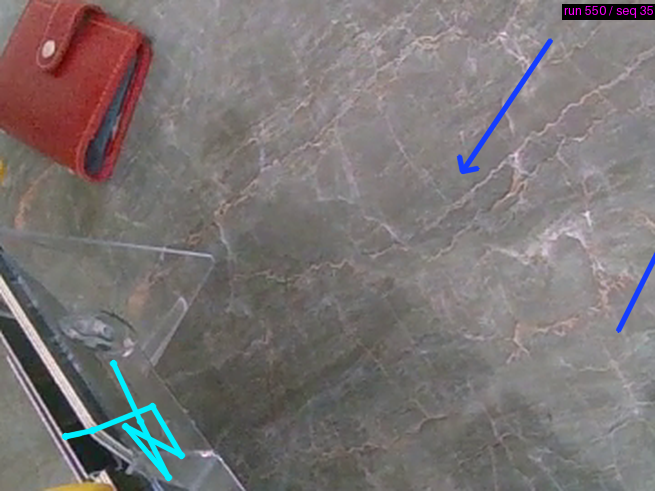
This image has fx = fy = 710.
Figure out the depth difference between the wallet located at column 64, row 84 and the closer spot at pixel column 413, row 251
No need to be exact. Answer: 119 mm
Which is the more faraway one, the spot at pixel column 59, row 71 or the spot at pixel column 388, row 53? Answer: the spot at pixel column 59, row 71
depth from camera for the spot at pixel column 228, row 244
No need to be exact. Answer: 313 mm
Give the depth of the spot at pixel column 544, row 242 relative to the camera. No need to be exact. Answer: 224 mm
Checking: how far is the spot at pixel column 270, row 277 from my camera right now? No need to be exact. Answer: 296 mm
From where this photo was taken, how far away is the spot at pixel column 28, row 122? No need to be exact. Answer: 387 mm
